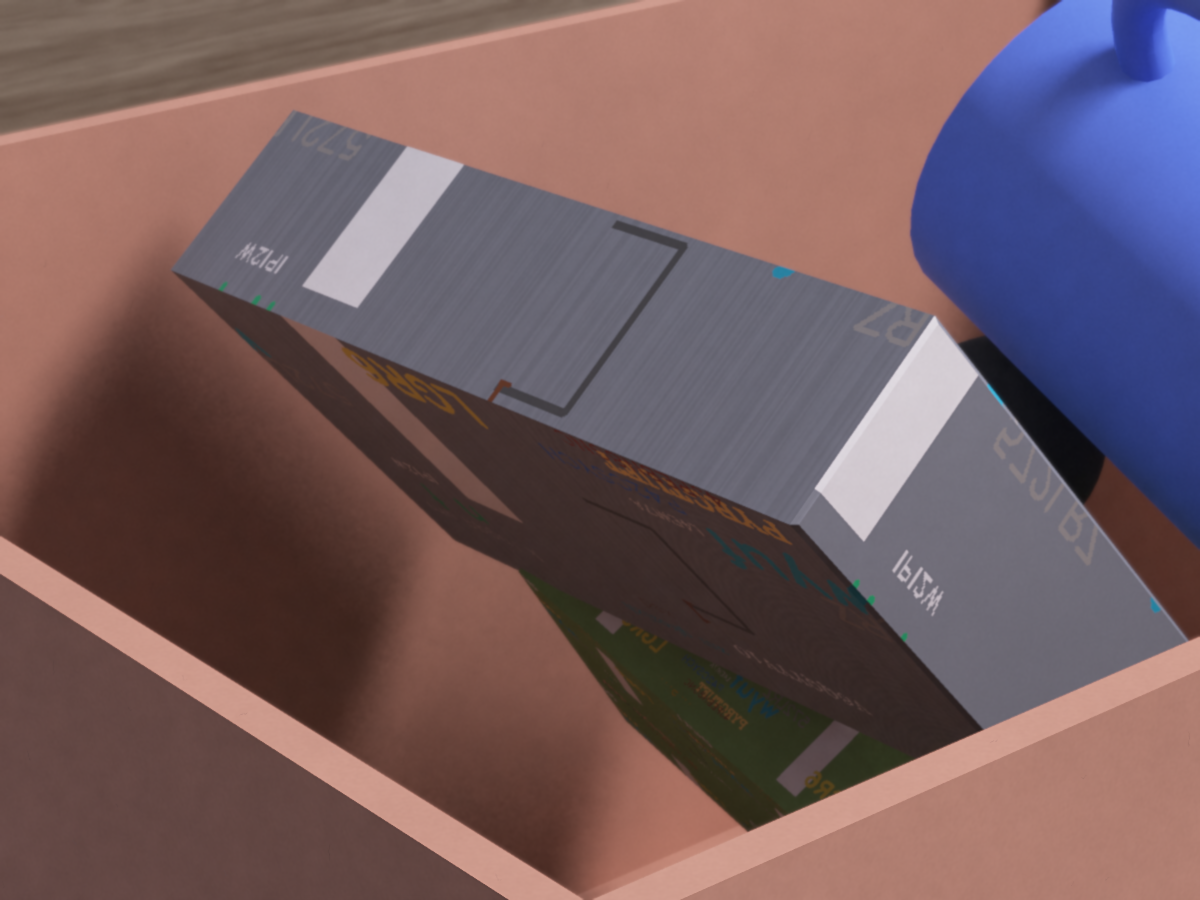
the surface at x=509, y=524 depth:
23.1 inches.
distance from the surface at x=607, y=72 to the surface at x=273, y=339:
5.1 inches.
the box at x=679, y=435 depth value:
18.6 inches.
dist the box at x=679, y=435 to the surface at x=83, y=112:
166.8 inches.
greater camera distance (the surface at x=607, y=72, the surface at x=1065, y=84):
The surface at x=607, y=72.
